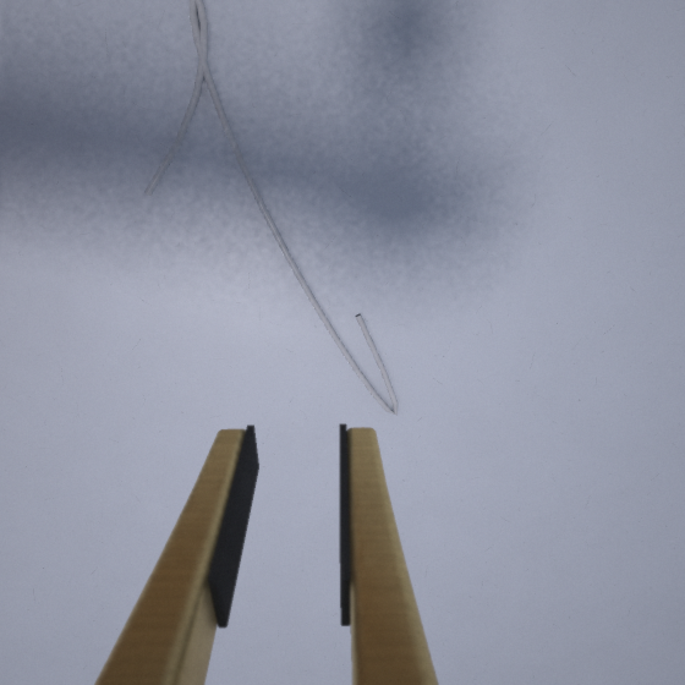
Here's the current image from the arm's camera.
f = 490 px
The distance from the camera to pixel x=268, y=110 is 11.8 inches.
Comparing how far pixel x=222, y=223 and pixel x=76, y=472 are from the camera, the nearer is pixel x=222, y=223.
Seen from the camera, pixel x=487, y=225 lies at a depth of 13.2 inches.
The estimated depth of pixel x=349, y=278 from the camera is 13.5 inches.
The distance from the camera to pixel x=71, y=486 is 15.5 inches.
The estimated distance from pixel x=222, y=223 to pixel x=76, y=472 is 9.3 inches.
The real-world distance between pixel x=268, y=110 and pixel x=487, y=225 is approximately 6.4 inches.
The camera depth at pixel x=525, y=294 is 14.0 inches.
